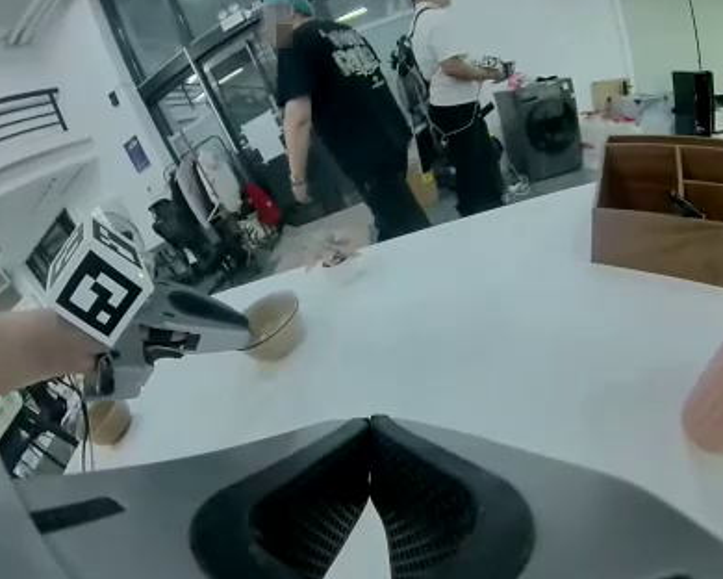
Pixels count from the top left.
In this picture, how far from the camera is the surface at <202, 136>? 305.8 centimetres.
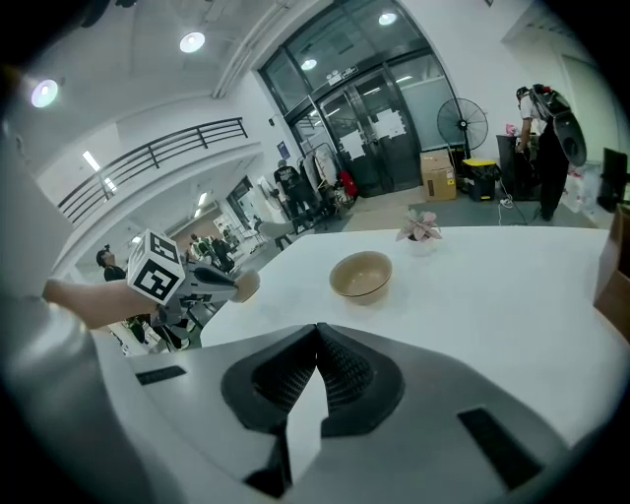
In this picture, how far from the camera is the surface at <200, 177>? 293.4 centimetres.
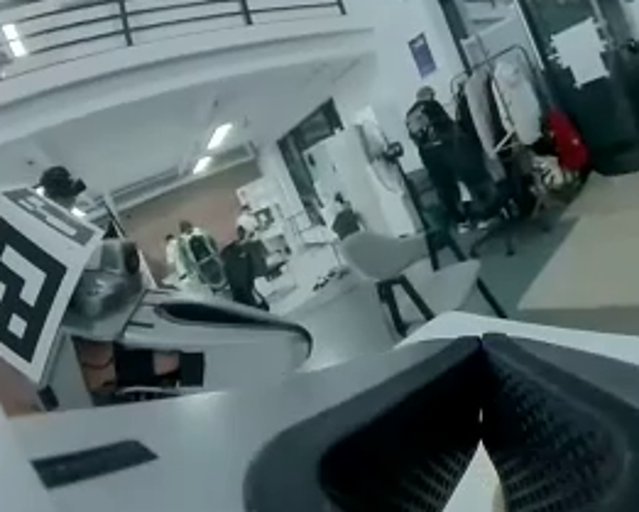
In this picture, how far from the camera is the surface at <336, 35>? 393.1 centimetres.
